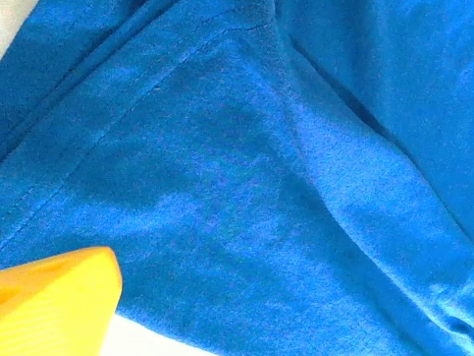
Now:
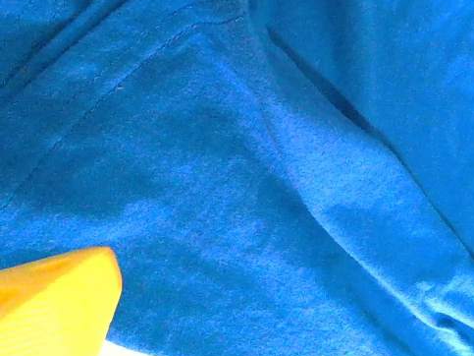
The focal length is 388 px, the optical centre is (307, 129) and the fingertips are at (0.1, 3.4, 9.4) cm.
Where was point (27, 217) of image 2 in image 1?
[74, 204]
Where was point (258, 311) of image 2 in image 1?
[279, 304]
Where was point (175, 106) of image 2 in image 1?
[206, 106]
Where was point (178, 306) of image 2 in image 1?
[204, 295]
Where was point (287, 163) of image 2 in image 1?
[306, 160]
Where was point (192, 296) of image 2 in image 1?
[218, 286]
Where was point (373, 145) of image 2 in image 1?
[387, 147]
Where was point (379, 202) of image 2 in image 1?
[394, 202]
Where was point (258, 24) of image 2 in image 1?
[282, 31]
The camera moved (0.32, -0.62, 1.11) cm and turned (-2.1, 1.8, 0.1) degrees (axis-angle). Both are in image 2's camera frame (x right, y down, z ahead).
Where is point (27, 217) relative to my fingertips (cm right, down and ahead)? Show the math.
In image 1: (74, 204)
Lens distortion: small
Corrected for the turn = (74, 204) rotated by (2.1, -1.8, -0.1) degrees = (59, 191)
Parallax in x = 59 - 27 = 32 px
Pixels from centre = 59 - 307 = -248 px
Depth = (focal length * move right - pixels from centre * move ahead) / parallax = (388 * 0.32 - (-248) * 1.11) / 32 = (124.16 - (-275.28)) / 32 = 399.44 / 32 = 12.5 cm
Right of the camera ~ -9.2 cm
Down from the camera ~ 2.9 cm
Offset = (right, down, depth) - fingertips = (-9.2, 2.9, 12.5) - (0.1, 3.4, 9.4) = (-9.3, -0.5, 3.1) cm
Would the fingertips close on that exact spot? no
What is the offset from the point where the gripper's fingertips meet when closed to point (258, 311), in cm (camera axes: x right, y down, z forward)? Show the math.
In image 1: (279, 304)
Lens distortion: small
Corrected for the turn = (279, 304) rotated by (2.1, -1.8, -0.1) degrees = (268, 288)
Parallax in y = 288 - 311 = -23 px
Pixels from centre = 288 - 129 = 159 px
Depth = (focal length * move down - pixels from centre * move ahead) / parallax = (388 * (-0.62) - 159 * 1.11) / (-23) = (-240.56 - 176.49) / (-23) = -417.05 / (-23) = 18.1 cm
Right of the camera = (x - centre x) * depth / focal length = (258 - 307) * 18.1 / 388 = -2.3 cm
Down from the camera = (y - centre y) * depth / focal length = (311 - 129) * 18.1 / 388 = 8.5 cm
Offset = (right, down, depth) - fingertips = (-2.3, 8.5, 18.1) - (0.1, 3.4, 9.4) = (-2.4, 5.1, 8.7) cm
Would the fingertips close on that exact spot? no
